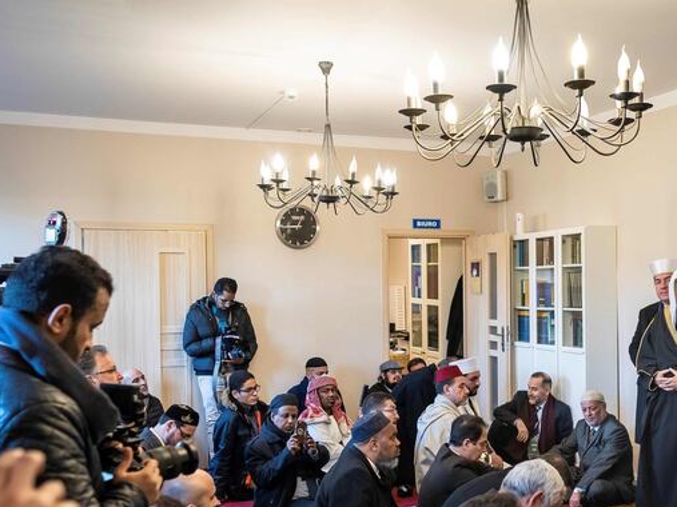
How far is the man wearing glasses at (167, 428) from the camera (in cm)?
422.7
